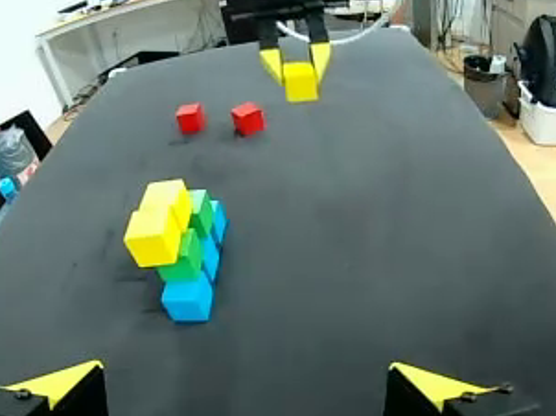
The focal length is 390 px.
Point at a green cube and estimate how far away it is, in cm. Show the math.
Location: (186, 269)
Endpoints: (172, 281), (200, 242)
Apparent span = sqrt((200 - 172)**2 + (281 - 242)**2) = 48 px
Physical span ~ 3.8 cm
Depth = focal length * physical span / apparent span = 390 * 3.8 / 48 = 30.9 cm
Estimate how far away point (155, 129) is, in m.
0.58
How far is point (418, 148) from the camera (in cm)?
41.4
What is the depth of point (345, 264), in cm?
32.1
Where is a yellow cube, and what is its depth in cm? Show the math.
Location: (155, 236)
Endpoints: (152, 208), (152, 265)
Apparent span = 265 - 208 = 57 px
Physical span ~ 4.1 cm
Depth = focal length * physical span / apparent span = 390 * 4.1 / 57 = 28.1 cm
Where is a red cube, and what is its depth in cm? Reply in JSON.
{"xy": [192, 118], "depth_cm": 52.4}
